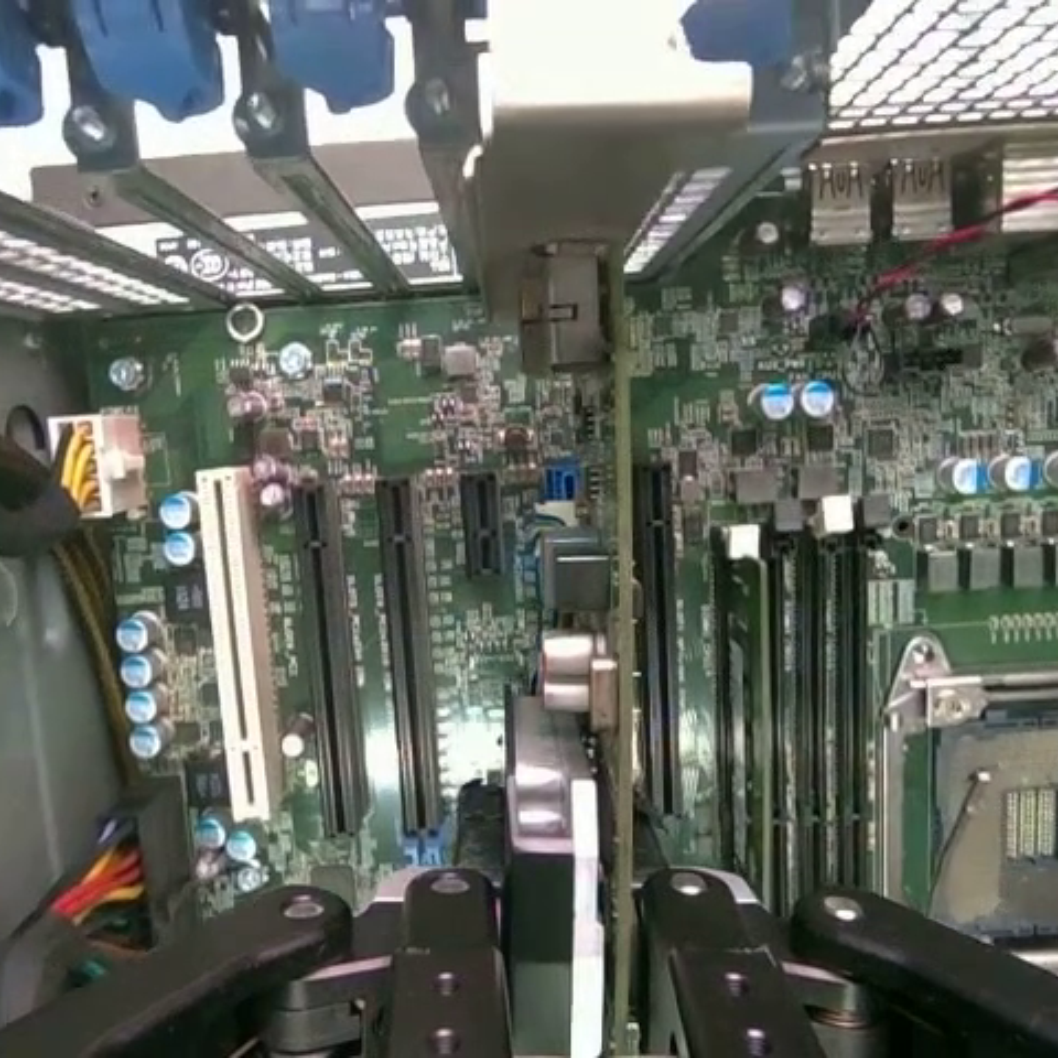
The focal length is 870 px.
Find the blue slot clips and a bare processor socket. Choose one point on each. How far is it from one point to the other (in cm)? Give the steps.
Blue slot clips: pixel (150, 54), depth ≈ 8.8 cm
Bare processor socket: pixel (1030, 805), depth ≈ 22.1 cm
Offset in the image plane ≈ 20.9 cm
Depth offset = 22.1 - 8.8 = 13.3 cm
Distance = sqrt(offset in the image plane^2 + depth offset^2) = sqrt(20.9^2 + 13.3^2) = 24.8 cm
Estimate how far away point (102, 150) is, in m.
0.102
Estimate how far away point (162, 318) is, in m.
0.209
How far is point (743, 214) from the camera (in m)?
0.196
